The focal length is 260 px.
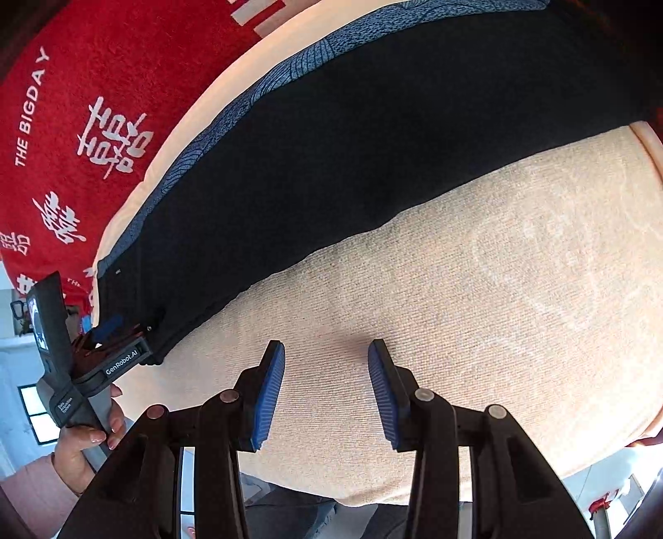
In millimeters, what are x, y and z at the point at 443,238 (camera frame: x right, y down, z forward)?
(52, -20, 104)

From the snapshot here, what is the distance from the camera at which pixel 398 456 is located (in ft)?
0.38

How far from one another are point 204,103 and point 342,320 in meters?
0.32

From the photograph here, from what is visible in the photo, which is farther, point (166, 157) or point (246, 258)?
point (166, 157)

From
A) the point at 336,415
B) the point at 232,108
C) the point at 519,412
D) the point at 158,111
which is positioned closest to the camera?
the point at 519,412

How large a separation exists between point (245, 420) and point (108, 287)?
500 millimetres

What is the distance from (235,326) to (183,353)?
9.7cm

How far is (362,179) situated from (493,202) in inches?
2.50

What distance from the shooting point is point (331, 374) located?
0.13 meters

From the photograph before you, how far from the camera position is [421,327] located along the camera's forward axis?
109mm

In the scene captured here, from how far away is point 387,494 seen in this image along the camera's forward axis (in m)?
0.12

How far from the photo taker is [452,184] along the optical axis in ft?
0.33

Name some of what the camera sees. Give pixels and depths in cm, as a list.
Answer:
- bare cushion [497, 290]: 9.2 cm
- pants [373, 125]: 11.0 cm

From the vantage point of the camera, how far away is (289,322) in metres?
0.15

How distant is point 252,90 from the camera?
0.507ft

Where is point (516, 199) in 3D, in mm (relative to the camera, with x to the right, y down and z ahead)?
(85, -37, 86)

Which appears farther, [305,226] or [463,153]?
[305,226]

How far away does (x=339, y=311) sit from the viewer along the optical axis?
13.0 cm
